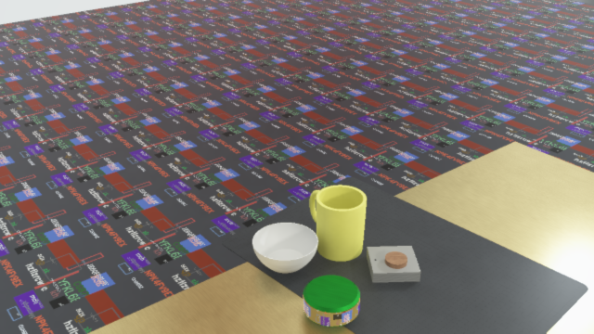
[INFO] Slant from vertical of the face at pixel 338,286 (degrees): 90
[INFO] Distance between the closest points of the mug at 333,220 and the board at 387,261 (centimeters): 1.1
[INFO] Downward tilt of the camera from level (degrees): 28
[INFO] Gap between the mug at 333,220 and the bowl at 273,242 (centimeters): 0.6
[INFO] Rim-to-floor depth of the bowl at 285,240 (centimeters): 4.0
